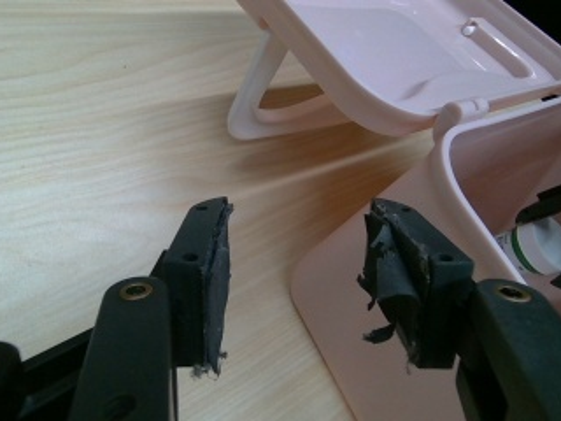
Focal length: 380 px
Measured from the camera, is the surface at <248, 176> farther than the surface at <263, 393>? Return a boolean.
true
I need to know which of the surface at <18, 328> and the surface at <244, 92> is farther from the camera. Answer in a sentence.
I'd go with the surface at <244, 92>.
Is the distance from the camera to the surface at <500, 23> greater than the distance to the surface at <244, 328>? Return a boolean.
true
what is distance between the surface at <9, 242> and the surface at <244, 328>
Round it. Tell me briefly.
Just about 5 inches.
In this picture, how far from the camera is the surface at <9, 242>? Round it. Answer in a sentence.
It's about 7 inches away.
